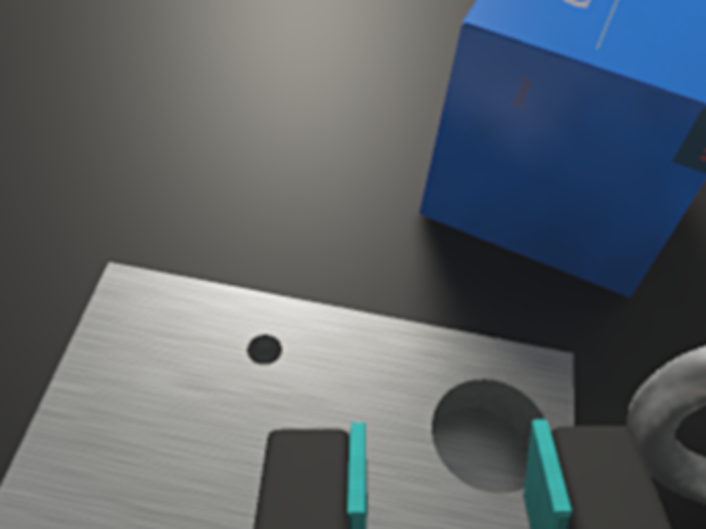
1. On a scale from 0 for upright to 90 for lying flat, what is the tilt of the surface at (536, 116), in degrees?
Approx. 0 deg
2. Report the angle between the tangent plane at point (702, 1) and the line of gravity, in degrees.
Approx. 90 deg
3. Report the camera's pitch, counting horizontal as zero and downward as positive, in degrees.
Approx. 53 deg
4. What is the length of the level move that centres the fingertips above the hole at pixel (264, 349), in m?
Approx. 0.06 m
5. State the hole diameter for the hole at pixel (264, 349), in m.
Approx. 0.01 m
